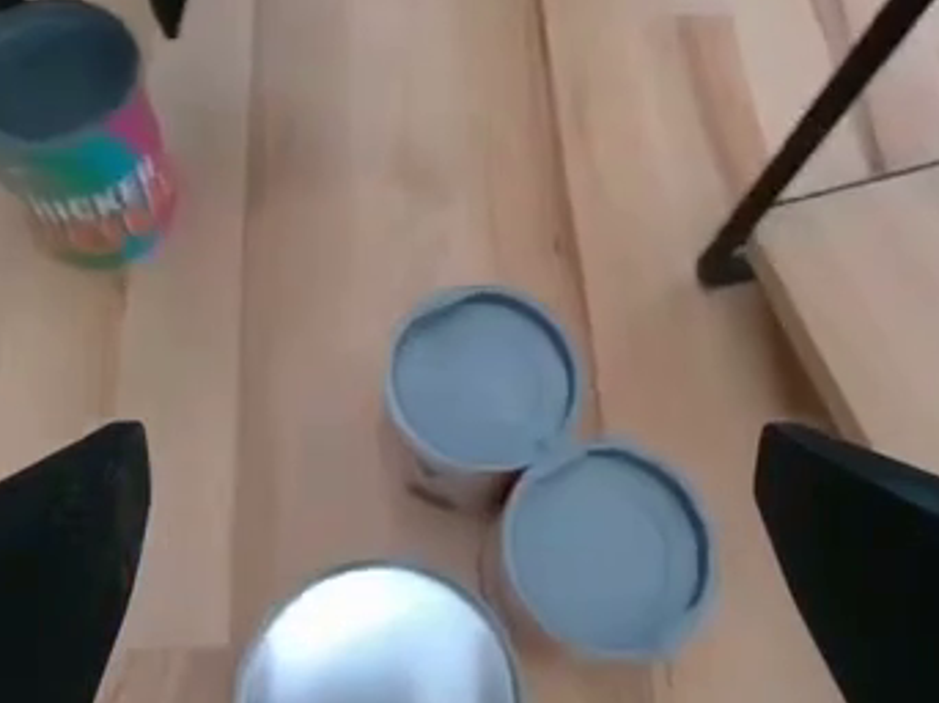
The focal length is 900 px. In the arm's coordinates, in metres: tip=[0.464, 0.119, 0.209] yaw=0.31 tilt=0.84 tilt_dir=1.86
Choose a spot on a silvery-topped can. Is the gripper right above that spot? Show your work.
Silvery-topped can: at (377, 685)
Going straight down, the gripper lands at: (414, 610)
Gap right in the picture ≈ -0.009 m
Gap up in the picture ≈ -0.017 m
Picture right, in the arm's axes = (cos(yaw), sin(yaw)) = (cos(0.31), sin(0.31)) = (0.952, 0.305)
Picture up, in the arm's axes = (-sin(yaw), cos(yaw)) = (-0.305, 0.952)
Move = gap right × picture right + gap up × picture up = -0.009 × (0.952, 0.305) + (-0.017) × (-0.305, 0.952) = (-0.003, -0.019) m
Target = tip + move = (0.464, 0.119) + (-0.003, -0.019) = (0.461, 0.100) m
Distance to move = √((-0.003)² + (-0.019)²) = 0.019 m
Lined up (within 0.02 m)? 0.019 < 0.02, so yes
